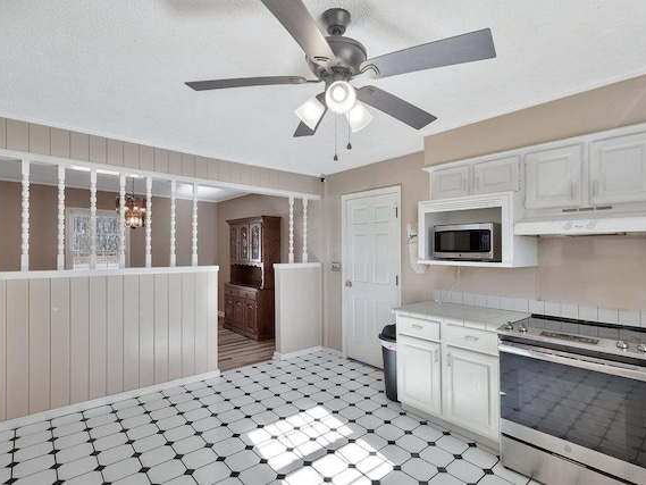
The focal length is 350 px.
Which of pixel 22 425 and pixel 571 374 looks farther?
pixel 22 425

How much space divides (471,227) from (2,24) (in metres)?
3.02

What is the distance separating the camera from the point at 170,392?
3.56 meters

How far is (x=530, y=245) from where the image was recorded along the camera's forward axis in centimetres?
261

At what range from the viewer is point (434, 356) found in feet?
8.97

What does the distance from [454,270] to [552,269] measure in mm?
832

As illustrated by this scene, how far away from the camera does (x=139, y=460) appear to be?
2.43 meters

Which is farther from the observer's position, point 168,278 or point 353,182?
point 353,182

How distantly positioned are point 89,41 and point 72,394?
2.86 meters

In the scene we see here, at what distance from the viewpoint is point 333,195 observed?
15.9ft

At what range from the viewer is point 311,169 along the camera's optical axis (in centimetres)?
468

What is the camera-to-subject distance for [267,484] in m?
2.18

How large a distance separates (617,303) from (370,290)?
2411 millimetres

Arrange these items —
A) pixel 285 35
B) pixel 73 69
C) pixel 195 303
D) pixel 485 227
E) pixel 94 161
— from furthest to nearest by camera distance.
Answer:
pixel 195 303, pixel 94 161, pixel 485 227, pixel 73 69, pixel 285 35

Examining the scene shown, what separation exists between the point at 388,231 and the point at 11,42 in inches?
132

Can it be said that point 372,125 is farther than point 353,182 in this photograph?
No

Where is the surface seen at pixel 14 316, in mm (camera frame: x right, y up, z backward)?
(-2468, -591, -2898)

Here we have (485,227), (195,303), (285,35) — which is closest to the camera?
(285,35)

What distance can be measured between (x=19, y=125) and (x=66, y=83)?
38.9 inches

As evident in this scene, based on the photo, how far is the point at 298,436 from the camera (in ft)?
8.89

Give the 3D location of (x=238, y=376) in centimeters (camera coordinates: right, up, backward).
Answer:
(-94, -151, -400)

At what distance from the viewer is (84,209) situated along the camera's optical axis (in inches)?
241

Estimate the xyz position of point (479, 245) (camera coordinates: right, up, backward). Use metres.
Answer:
(1.21, -0.03, -2.66)
